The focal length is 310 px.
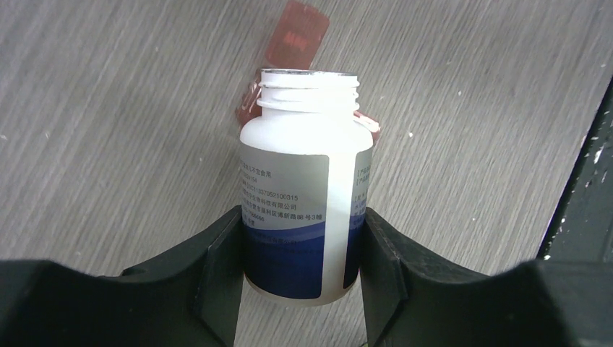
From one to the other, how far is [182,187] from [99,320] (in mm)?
168

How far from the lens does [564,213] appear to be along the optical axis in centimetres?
23.6

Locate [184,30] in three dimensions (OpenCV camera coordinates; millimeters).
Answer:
(-82, -97, 209)

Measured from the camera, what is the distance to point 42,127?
0.646 ft

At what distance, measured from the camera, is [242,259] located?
5.08 inches

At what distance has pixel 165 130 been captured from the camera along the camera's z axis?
20.6cm

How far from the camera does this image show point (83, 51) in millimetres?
201

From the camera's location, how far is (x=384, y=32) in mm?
225

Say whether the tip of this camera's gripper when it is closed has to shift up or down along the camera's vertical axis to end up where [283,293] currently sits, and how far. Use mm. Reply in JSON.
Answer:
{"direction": "down", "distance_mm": 25}

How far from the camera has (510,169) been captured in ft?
0.763

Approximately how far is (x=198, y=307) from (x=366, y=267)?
6.3cm

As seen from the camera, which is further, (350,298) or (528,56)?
(528,56)

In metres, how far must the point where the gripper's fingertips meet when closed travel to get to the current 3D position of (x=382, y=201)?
0.091

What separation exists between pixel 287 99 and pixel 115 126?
6.17 inches

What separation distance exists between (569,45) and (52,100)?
1.226 feet

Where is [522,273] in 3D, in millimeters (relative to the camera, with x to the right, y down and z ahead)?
(27, 13, 39)

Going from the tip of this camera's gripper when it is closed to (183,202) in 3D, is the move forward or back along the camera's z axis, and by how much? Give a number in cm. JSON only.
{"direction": "forward", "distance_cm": 5.6}

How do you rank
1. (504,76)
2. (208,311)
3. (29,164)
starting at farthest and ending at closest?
1. (504,76)
2. (29,164)
3. (208,311)

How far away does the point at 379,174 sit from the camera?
221 millimetres

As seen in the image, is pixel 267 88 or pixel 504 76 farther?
pixel 504 76

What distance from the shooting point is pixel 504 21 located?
0.235 metres

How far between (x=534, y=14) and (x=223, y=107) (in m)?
0.246

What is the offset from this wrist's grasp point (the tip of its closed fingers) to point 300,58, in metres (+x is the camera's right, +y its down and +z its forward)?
(-0.001, -0.089, 0.043)

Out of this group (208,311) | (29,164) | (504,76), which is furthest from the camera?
(504,76)

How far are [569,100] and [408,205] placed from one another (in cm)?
15.4

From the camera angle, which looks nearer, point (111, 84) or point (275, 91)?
point (275, 91)

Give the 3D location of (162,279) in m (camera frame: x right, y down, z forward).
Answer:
(-0.028, 0.021, 0.061)
